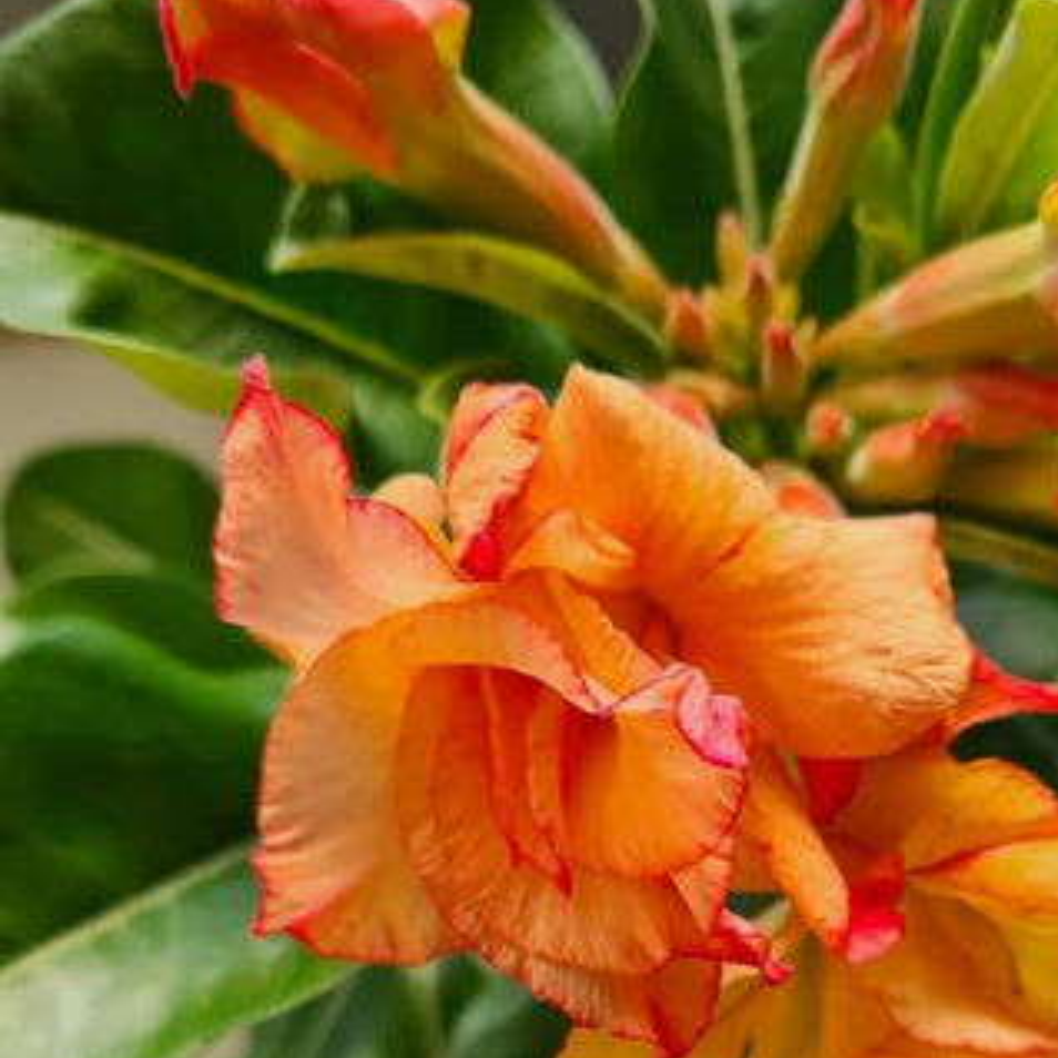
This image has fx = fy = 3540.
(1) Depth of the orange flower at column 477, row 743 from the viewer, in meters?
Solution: 0.363 meters
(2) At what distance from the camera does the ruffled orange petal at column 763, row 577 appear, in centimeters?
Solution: 37.0 centimeters
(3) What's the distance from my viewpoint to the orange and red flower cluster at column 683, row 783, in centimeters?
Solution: 34.3 centimeters
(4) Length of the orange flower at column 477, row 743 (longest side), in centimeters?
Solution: 7.7 centimeters
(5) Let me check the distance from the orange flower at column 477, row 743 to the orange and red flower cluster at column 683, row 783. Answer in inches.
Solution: 1.2 inches
